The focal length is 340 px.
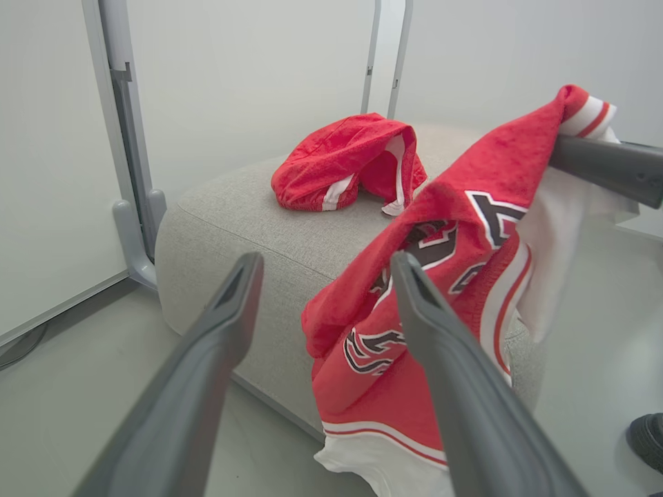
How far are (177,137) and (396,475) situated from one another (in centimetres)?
77.6

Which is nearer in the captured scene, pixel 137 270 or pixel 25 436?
pixel 25 436

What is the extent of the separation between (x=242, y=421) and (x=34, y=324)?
17.47 inches

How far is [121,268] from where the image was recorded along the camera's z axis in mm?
765

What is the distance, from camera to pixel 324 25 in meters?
1.08

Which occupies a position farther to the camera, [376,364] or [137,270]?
[137,270]

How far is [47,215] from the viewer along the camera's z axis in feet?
1.95

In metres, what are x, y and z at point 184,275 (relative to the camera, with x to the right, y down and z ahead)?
(-0.214, 0.040, 0.497)

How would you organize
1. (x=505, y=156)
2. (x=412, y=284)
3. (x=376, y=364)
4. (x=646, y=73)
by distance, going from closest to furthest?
(x=412, y=284) < (x=505, y=156) < (x=376, y=364) < (x=646, y=73)

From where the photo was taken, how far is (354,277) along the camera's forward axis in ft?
0.77

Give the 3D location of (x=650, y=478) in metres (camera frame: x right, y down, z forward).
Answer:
(0.537, 0.389, 0.533)

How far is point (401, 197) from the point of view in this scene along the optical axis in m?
0.42

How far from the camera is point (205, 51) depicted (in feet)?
2.46

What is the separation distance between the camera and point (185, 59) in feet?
2.35

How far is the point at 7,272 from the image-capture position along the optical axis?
568 mm

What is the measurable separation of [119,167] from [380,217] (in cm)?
56.1

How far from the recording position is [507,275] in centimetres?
19.3

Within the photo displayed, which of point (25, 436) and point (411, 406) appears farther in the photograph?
point (25, 436)

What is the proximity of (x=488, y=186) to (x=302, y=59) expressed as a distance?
107.5cm

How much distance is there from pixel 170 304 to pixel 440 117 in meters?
1.26

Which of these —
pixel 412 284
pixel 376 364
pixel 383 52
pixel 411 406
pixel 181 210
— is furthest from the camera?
pixel 383 52

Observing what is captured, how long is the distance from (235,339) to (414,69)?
1.53m

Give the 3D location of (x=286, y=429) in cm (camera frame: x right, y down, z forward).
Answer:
(-7.5, 30.4, 57.3)
